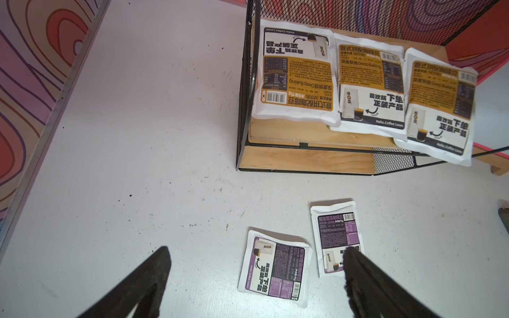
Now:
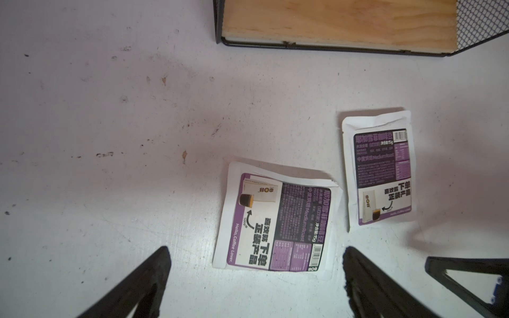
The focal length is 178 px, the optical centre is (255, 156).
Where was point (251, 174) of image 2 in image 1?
[259, 237]
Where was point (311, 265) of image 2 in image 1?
[293, 296]
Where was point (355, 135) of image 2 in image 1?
[318, 216]
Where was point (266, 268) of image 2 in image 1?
[266, 294]
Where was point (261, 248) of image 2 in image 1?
[264, 281]
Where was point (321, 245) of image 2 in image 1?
[299, 283]
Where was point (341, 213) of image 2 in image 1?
[314, 264]
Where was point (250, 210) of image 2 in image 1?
[258, 257]
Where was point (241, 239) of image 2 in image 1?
[253, 274]
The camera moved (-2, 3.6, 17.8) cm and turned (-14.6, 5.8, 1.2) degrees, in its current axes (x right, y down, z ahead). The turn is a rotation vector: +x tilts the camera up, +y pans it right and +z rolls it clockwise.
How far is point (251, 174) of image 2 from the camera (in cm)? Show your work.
Match in image 1: (259, 237)
Lens distortion: small, but non-square pixels can throw off triangulation
Depth by eye: about 16.7 cm
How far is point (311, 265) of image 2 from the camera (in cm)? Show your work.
Match in image 1: (293, 296)
Lens distortion: small, but non-square pixels can throw off triangulation
Depth by eye: about 17.6 cm
